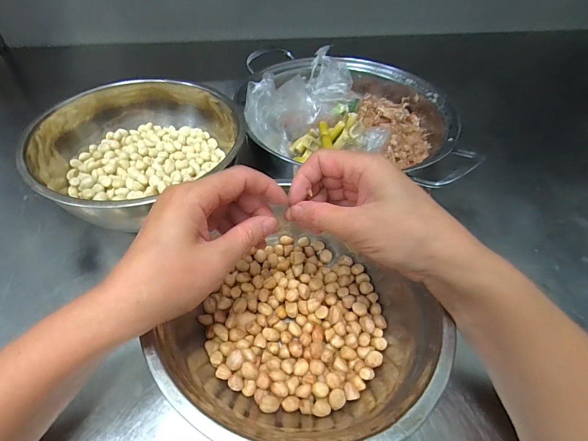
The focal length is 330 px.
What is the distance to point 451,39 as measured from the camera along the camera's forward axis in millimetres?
936

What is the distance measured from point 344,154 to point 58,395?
23.8 centimetres

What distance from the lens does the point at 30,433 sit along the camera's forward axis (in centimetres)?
18.5

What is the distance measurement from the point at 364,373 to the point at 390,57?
2.932ft

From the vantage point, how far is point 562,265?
38.5 centimetres

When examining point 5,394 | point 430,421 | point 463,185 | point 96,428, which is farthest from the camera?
point 463,185

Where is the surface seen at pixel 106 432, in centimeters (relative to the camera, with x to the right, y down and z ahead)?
(-14.0, 15.8, 23.5)

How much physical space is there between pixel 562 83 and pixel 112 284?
3.172 ft

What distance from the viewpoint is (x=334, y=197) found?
0.280 meters

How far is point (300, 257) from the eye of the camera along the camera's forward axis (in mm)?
322

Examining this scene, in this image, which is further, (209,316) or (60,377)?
(209,316)

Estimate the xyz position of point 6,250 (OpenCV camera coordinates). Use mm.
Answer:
(-315, 33, 333)

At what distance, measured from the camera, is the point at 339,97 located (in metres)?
0.496

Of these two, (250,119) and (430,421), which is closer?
(430,421)

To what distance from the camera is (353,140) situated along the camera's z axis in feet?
1.411

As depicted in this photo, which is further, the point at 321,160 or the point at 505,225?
the point at 505,225

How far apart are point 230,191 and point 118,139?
29.1cm

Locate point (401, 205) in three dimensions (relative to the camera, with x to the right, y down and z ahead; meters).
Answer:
(0.066, -0.010, 0.215)

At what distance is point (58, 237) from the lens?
352 millimetres

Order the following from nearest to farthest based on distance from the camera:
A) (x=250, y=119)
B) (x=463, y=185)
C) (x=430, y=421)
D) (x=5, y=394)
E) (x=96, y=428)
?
1. (x=5, y=394)
2. (x=96, y=428)
3. (x=430, y=421)
4. (x=250, y=119)
5. (x=463, y=185)

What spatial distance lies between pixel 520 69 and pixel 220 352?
38.01 inches

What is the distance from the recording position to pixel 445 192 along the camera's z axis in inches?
17.86

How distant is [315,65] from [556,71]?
24.65 inches
